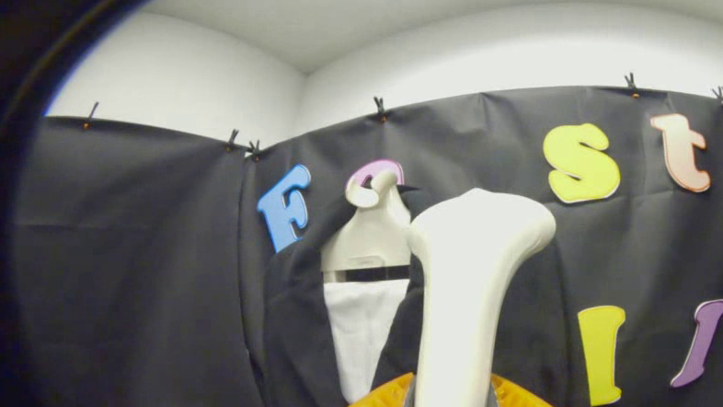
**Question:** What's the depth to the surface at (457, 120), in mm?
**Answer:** About 819 mm.

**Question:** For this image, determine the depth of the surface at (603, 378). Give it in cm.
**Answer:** About 37.4 cm.

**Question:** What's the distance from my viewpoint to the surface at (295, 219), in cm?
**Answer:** About 98.1 cm.

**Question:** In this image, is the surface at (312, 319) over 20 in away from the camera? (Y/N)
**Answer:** N.

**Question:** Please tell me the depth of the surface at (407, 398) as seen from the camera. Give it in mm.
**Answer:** About 93 mm.

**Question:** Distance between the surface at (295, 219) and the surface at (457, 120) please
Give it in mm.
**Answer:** About 617 mm.

